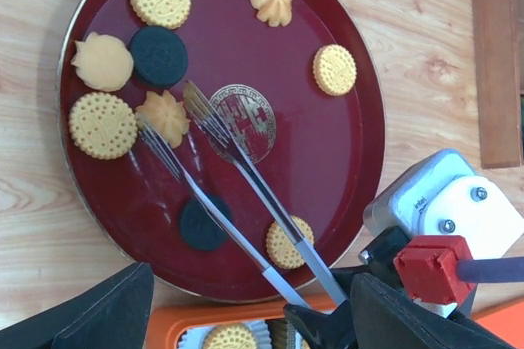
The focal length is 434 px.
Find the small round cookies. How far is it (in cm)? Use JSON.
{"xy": [103, 125], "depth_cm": 31.1}
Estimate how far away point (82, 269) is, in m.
0.320
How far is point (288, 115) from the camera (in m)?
0.401
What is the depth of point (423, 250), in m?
0.140
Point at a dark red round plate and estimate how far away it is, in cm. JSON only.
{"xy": [320, 169], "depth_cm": 42.1}
